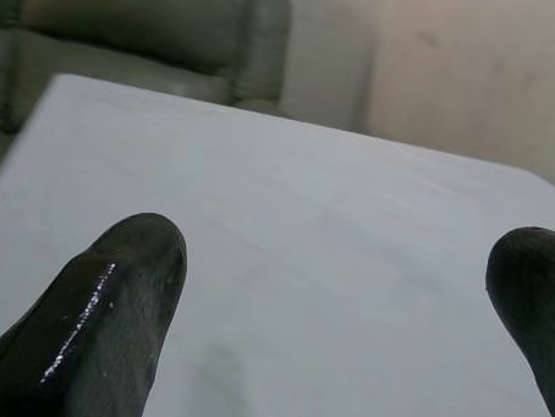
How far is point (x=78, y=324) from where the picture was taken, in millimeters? 65
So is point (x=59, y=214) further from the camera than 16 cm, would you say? yep
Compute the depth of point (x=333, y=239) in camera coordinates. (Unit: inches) 15
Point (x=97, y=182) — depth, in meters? 0.35
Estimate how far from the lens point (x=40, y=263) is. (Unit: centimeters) 25
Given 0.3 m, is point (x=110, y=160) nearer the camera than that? nope
